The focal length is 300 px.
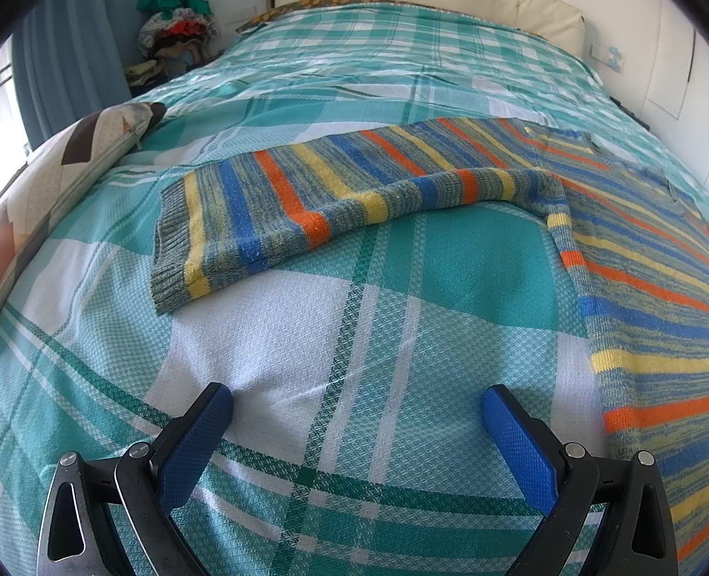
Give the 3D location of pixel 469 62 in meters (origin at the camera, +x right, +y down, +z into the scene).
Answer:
(0.344, -0.690, 0.654)

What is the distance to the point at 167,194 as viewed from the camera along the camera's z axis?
15.9cm

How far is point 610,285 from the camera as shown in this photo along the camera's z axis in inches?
4.38

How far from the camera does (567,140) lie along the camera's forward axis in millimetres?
228

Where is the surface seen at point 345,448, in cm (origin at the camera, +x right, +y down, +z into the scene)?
(-0.3, 4.6, 7.6)

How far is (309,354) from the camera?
94mm

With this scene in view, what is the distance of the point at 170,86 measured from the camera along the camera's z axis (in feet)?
1.917

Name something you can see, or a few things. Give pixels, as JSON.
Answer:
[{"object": "patterned pillow", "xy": [48, 186]}]

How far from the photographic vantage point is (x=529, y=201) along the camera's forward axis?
0.150m

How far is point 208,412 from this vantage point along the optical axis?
2.95 inches

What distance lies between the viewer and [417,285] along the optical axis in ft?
0.366

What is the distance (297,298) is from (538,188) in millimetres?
156

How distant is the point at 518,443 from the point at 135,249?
0.198 metres

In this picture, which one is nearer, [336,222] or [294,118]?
[336,222]

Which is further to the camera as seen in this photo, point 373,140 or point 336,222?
point 373,140

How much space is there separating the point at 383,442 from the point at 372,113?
0.254 meters

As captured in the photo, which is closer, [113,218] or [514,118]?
[113,218]

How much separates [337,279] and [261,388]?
4.9cm
